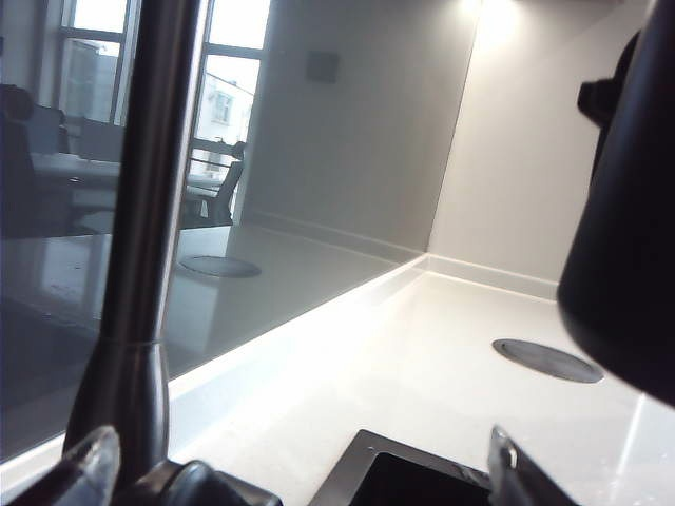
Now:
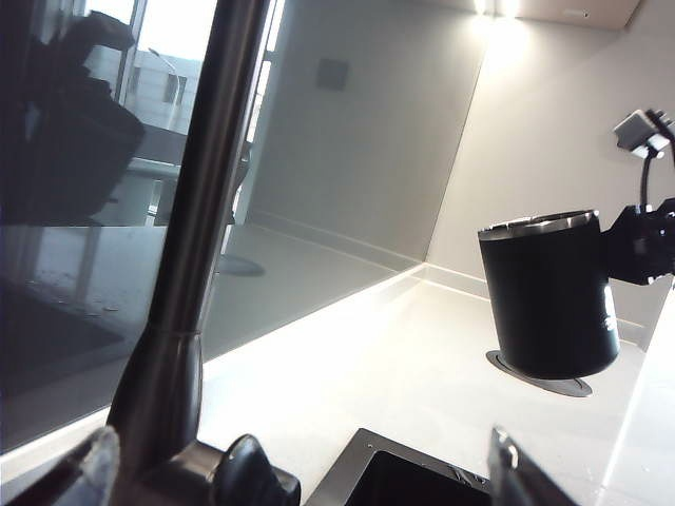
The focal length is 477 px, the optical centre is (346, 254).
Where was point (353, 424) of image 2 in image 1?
[354, 425]
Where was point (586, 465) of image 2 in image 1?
[600, 454]
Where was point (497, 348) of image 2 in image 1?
[503, 337]
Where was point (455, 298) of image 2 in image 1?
[459, 288]
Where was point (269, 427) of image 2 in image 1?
[266, 430]
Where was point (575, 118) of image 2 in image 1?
[572, 97]
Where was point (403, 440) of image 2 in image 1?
[406, 438]
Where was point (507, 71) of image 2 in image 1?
[500, 53]
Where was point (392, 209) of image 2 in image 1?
[388, 200]
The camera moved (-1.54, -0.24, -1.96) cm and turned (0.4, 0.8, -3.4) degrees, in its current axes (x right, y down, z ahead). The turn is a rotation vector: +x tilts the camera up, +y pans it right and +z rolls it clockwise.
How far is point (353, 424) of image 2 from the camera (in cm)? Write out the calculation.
Match in image 1: (354, 425)
Lens distortion: small
Corrected for the turn = (354, 425) rotated by (-0.4, -0.8, 3.4) degrees = (337, 429)
Shift in x = 337 − 353 = -16 px
Pixels from centre = 337 − 346 = -9 px
Depth = (focal length × move right − pixels from centre × move ahead) ÷ shift = (477 × (-1.54) − (-9) × (-1.96)) ÷ (-16) = (-734.58 − 17.64) ÷ (-16) = -752.22 ÷ (-16) = 47.0 cm
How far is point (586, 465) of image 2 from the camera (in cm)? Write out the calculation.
Match in image 1: (600, 454)
Lens distortion: small
Corrected for the turn = (600, 454) rotated by (-0.4, -0.8, 3.4) degrees = (580, 471)
Shift in x = 580 − 586 = -6 px, too small to triangulate
Estimated depth ≈ 51.8 cm
